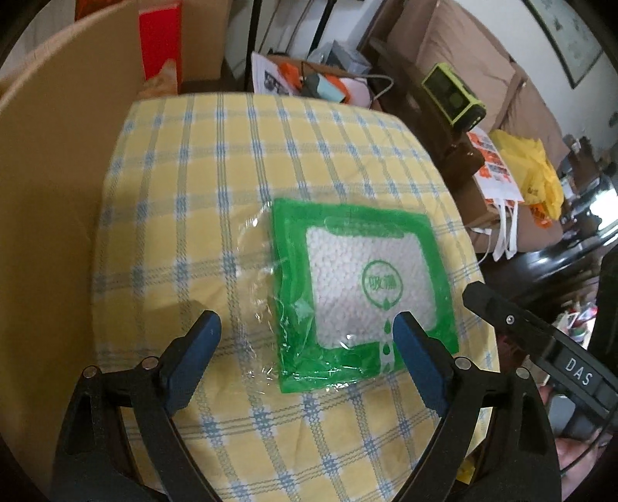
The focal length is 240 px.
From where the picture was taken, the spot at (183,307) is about 11.9 cm away.
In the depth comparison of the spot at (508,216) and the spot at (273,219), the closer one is the spot at (273,219).
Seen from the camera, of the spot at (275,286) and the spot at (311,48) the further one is the spot at (311,48).
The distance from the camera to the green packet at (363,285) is 14.2 cm.
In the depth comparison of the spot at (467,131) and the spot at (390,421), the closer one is the spot at (390,421).
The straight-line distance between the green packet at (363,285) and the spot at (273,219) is 7.0 cm.
